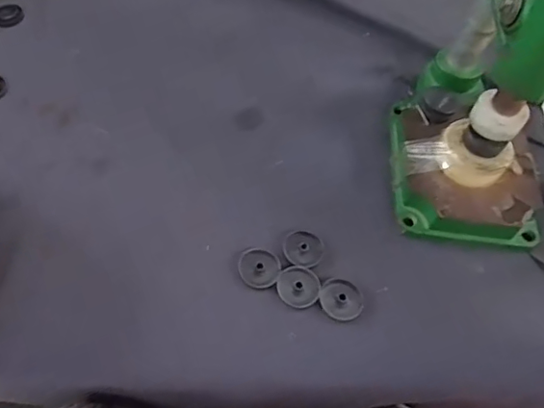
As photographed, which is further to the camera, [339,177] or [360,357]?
[339,177]

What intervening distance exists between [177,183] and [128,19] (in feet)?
0.73

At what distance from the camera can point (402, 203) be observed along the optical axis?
0.49 m

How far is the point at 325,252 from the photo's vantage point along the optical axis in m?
0.46

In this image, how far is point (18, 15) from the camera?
0.57 metres

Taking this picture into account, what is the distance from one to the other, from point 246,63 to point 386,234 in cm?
22.9

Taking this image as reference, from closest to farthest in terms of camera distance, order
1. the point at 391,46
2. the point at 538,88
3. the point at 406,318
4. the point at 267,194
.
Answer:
the point at 538,88, the point at 406,318, the point at 267,194, the point at 391,46

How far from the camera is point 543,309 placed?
1.494 ft

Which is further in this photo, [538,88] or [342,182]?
[342,182]

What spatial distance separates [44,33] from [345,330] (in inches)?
17.09

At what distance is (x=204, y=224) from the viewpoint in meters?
0.46

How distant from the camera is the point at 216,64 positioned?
1.826 feet

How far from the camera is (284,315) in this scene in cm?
43.4

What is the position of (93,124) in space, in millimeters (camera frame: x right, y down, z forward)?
(-175, -78, 514)

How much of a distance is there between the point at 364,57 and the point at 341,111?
82mm

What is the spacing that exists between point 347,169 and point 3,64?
36.7cm

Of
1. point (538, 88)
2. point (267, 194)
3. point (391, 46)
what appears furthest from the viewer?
point (391, 46)

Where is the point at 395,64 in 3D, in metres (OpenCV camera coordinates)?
(0.129, -0.148, 0.577)

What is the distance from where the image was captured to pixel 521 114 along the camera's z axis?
432 millimetres

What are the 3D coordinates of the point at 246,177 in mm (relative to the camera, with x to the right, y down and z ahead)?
(-25, -25, 495)

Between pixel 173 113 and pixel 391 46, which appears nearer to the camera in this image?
pixel 173 113

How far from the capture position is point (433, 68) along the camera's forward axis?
542mm

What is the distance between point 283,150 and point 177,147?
10.0cm
